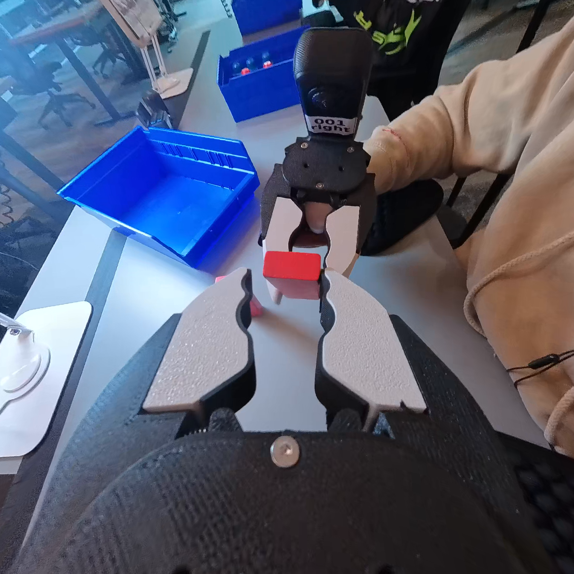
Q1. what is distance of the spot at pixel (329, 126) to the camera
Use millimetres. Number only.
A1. 192

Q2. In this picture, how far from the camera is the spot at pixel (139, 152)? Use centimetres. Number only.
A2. 51.5

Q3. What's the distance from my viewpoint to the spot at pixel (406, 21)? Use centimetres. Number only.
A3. 69.7

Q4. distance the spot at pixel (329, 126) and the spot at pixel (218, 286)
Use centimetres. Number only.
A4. 16.6

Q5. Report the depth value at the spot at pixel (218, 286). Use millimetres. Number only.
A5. 108

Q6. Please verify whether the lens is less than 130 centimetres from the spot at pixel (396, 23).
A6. Yes.

